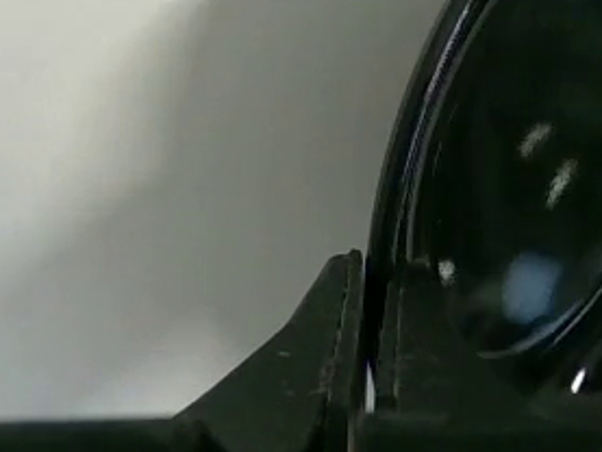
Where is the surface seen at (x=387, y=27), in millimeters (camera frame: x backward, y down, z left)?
(-205, -48, -21)

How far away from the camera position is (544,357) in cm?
17.9

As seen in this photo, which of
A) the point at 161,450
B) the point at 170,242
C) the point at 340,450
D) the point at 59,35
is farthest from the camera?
the point at 170,242

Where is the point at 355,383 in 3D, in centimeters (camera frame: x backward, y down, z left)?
(-11.0, 2.0, -0.7)

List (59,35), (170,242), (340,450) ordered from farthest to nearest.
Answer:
(170,242)
(59,35)
(340,450)

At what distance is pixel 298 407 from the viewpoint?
3.39 inches

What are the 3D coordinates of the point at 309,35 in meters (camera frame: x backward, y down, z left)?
(-0.198, -0.044, -0.002)

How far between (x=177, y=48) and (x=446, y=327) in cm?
10.5

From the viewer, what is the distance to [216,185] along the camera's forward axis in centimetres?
20.3

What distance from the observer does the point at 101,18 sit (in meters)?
0.181

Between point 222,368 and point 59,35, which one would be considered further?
point 222,368

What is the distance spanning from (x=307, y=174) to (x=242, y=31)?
0.039 m

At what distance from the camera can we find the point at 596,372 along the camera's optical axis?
0.189 metres

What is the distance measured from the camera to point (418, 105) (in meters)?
0.128

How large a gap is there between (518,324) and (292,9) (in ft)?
0.285

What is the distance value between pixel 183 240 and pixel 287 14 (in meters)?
0.058

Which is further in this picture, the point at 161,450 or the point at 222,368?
the point at 222,368

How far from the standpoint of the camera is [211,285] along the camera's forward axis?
21.1cm

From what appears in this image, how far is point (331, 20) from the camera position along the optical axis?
0.199m

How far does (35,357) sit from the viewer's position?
20.2 centimetres

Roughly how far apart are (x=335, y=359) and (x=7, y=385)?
124mm

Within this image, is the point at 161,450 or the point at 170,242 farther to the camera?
the point at 170,242
